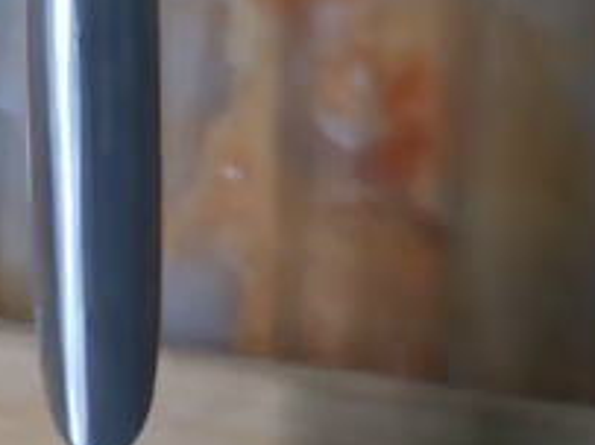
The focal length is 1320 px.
[request] What depth would a depth sensor at the camera report for the spot at (4, 323)? No need to be exact.
[reply] around 13 inches
[request] From where this photo was taken, how far away is the spot at (493, 33)? No need to be exact.
[reply] around 13 inches
[request] What depth would a depth sensor at the camera report for the spot at (388, 250)? No need to be exact.
[reply] around 13 inches
[request] Let me know the depth of the spot at (467, 174). No need to be exact.
[reply] around 13 inches
[request] Can you tell if the spot at (364, 399) is more than 9.7 inches away from the camera? True or false?
[reply] true
